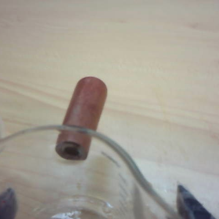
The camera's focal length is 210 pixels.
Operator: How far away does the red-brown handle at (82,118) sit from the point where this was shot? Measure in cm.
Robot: 9.1 cm
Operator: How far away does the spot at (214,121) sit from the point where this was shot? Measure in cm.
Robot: 14.7 cm
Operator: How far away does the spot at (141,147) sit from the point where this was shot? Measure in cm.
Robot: 13.7 cm
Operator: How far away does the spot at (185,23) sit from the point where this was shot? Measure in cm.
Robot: 26.6 cm
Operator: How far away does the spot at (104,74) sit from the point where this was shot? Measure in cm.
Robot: 19.9 cm
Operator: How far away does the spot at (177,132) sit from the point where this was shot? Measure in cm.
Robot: 14.3 cm
